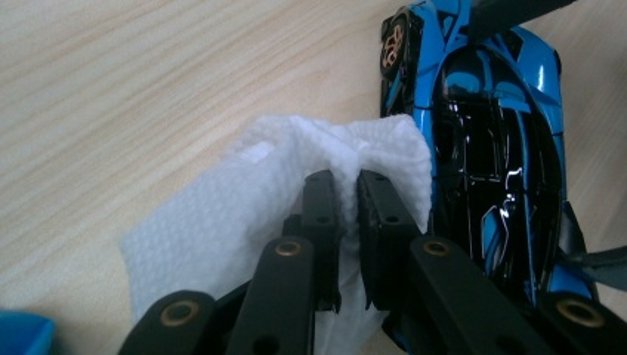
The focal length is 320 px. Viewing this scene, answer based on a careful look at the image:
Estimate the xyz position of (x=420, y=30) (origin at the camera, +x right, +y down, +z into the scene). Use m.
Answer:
(0.038, -0.053, 0.115)

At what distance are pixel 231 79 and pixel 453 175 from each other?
0.085 meters

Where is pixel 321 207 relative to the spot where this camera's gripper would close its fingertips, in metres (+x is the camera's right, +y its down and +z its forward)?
(-0.008, -0.001, -0.040)

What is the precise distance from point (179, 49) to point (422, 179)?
9.7 centimetres

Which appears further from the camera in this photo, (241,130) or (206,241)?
(241,130)

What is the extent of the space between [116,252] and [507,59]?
0.155 meters

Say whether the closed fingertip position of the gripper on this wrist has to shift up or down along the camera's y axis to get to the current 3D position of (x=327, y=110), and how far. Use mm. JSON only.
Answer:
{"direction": "up", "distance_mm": 34}

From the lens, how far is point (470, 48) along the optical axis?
0.121 metres

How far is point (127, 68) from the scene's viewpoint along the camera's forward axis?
0.112m

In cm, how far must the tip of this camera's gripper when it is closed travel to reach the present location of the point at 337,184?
2.4

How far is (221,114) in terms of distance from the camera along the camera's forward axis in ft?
0.380

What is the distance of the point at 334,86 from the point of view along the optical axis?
129 mm

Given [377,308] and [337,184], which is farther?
[337,184]

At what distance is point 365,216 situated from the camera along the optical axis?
0.075 meters

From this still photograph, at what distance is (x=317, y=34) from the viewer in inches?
5.24

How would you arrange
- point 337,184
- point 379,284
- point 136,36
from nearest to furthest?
1. point 379,284
2. point 337,184
3. point 136,36

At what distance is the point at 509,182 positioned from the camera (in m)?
0.095

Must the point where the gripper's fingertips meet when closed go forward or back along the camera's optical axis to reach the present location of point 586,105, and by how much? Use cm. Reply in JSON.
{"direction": "forward", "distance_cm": 4.6}

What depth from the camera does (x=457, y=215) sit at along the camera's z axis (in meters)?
0.095

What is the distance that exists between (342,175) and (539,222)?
0.062 m

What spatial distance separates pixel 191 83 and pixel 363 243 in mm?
84

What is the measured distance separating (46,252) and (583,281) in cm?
16.3

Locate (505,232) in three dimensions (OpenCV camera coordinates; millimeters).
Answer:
(56, 16, 94)

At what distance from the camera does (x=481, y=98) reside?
0.105 metres

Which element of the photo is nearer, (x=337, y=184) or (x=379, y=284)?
(x=379, y=284)

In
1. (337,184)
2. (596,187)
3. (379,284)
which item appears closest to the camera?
(379,284)

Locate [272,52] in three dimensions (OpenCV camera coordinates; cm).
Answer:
(-1.6, -4.9, 12.6)
